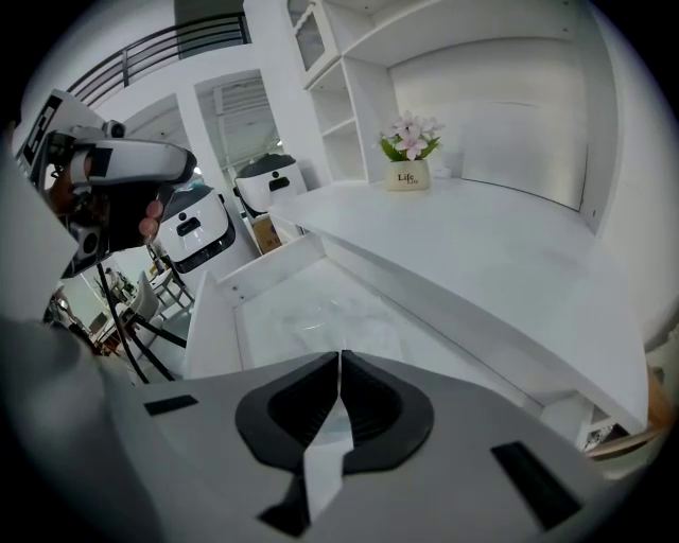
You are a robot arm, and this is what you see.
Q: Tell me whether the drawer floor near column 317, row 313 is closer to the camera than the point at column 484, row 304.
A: no
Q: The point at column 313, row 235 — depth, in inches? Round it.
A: ~16 inches
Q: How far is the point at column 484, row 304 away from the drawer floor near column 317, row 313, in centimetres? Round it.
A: ~26 centimetres
